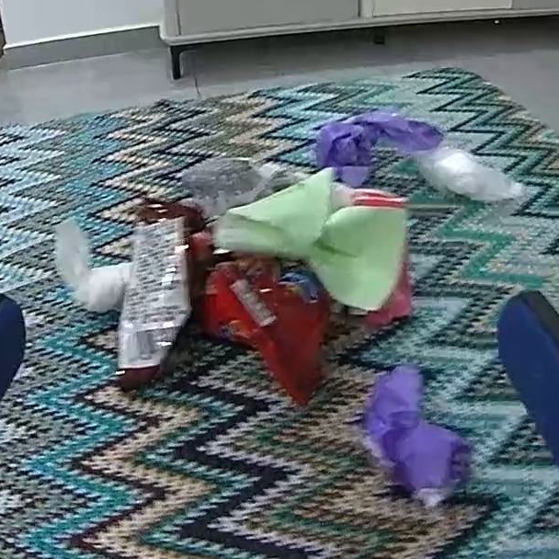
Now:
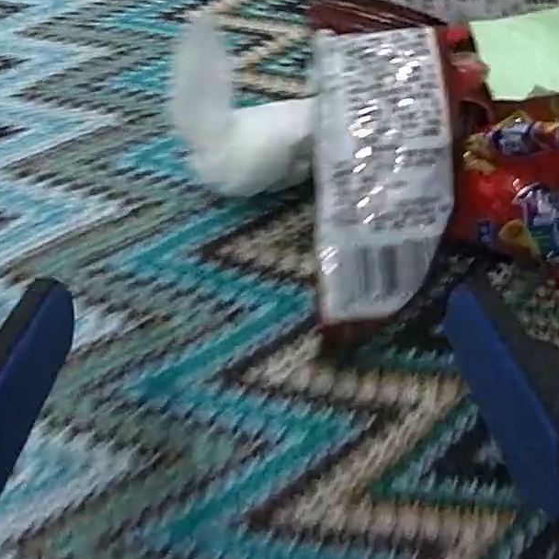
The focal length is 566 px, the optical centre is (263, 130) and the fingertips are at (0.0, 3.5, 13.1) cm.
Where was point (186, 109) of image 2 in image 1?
[65, 267]
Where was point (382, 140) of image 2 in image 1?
[149, 277]
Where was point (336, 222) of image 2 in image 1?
[126, 319]
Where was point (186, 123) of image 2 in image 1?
[67, 273]
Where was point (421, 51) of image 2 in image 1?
[173, 231]
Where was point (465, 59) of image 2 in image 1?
[201, 233]
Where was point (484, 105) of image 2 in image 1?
[214, 256]
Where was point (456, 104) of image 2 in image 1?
[189, 258]
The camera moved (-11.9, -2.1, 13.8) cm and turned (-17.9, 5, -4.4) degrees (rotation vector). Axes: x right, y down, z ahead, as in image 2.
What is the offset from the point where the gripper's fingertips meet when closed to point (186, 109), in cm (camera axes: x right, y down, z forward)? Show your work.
Same point in image 1: (65, 267)
Lens distortion: too large to triangulate
Depth by eye ~ 16.5 cm
Right of the camera = (x - centre x) * depth / focal length = (186 - 263) * 16.5 / 566 = -2.2 cm
Down from the camera = (y - centre y) * depth / focal length = (109 - 130) * 16.5 / 566 = -0.6 cm
Offset = (right, down, depth) - fingertips = (-2.2, -0.6, 16.5) - (0.0, 3.5, 13.1) = (-2.2, -4.1, 3.4) cm
Between the fingers? no
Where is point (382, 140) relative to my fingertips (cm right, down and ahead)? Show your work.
Same point in image 1: (149, 277)
Lens distortion: small
With the camera's turn undone = (149, 277) rotated by (17.9, -5, 4.4) degrees = (96, 87)
Disparity in x = 96 - 382 = -286 px
Pixels from centre = 96 - 263 = -167 px
Depth = (focal length * move right - pixels from centre * move ahead) / disparity = (566 * (-11.9) - (-167) * 13.8) / (-286) = (-6735.4 - (-2304.6)) / (-286) = -4430.8 / (-286) = 15.5 cm
Right of the camera = (x - centre x) * depth / focal length = (382 - 263) * 15.5 / 566 = 3.3 cm
Down from the camera = (y - centre y) * depth / focal length = (140 - 130) * 15.5 / 566 = 0.3 cm
Offset = (right, down, depth) - fingertips = (3.3, 0.3, 15.5) - (0.0, 3.5, 13.1) = (3.3, -3.2, 2.4) cm
Between the fingers? no
